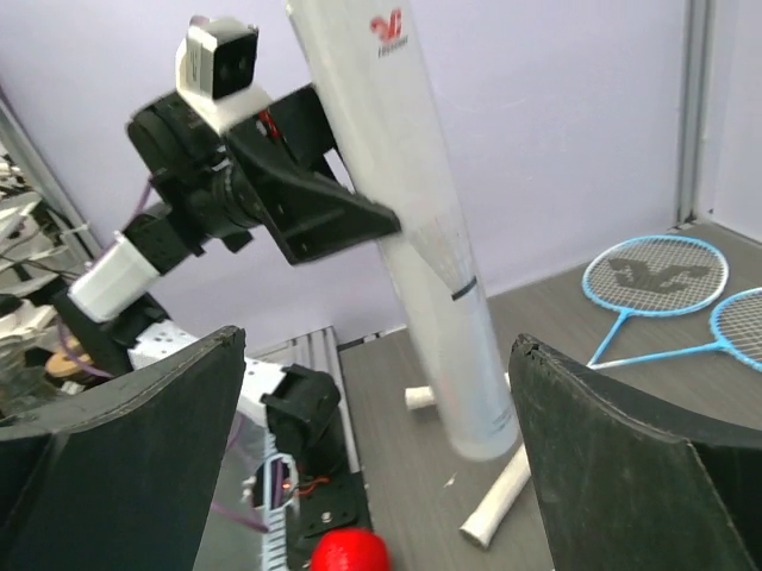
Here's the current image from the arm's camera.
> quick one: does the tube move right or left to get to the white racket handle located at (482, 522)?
right
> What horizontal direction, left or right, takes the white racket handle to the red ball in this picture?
left
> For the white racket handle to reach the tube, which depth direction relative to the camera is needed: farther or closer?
closer
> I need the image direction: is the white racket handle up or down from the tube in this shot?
down
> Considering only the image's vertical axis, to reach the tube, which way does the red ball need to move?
up
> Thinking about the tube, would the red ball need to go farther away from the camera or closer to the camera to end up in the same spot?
closer
